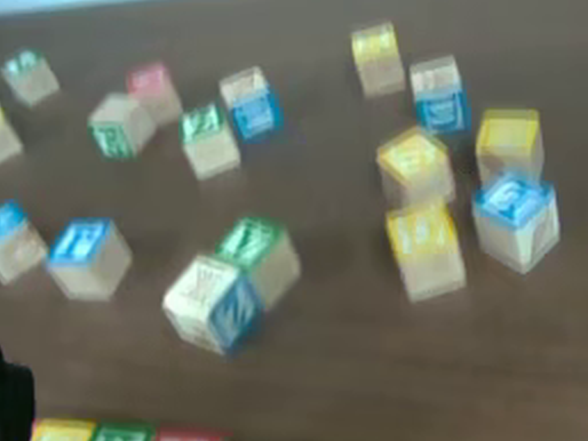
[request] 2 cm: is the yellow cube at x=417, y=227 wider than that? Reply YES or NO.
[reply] YES
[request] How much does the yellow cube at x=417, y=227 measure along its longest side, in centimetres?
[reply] 4 cm
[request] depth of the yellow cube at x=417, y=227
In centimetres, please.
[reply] 36 cm
